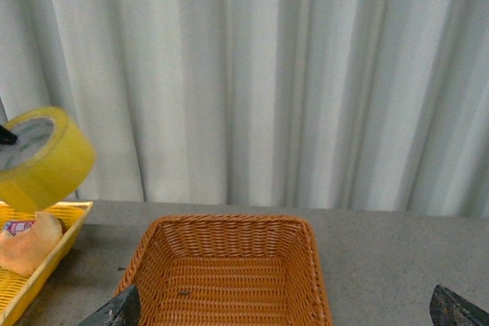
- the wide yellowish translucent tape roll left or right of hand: left
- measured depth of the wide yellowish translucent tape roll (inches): 12.0
